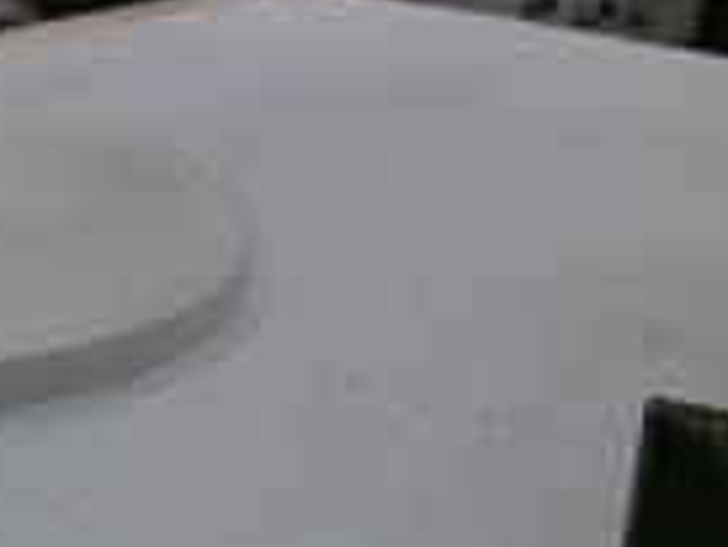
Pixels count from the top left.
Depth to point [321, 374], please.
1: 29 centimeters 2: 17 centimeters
1
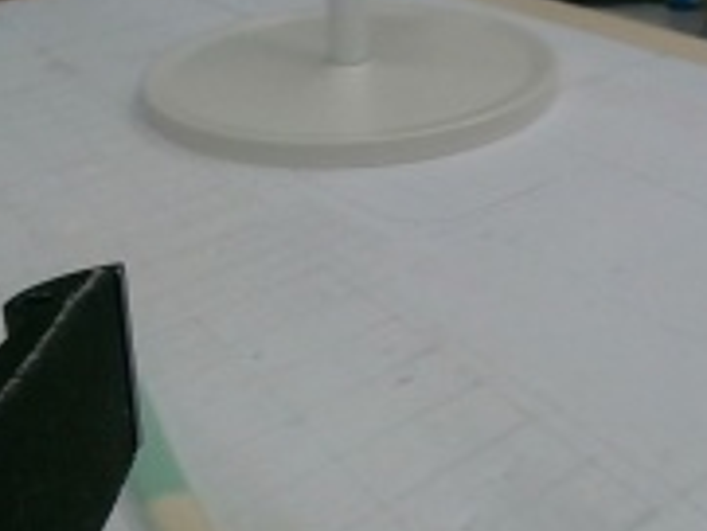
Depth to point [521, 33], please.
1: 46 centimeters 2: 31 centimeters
1
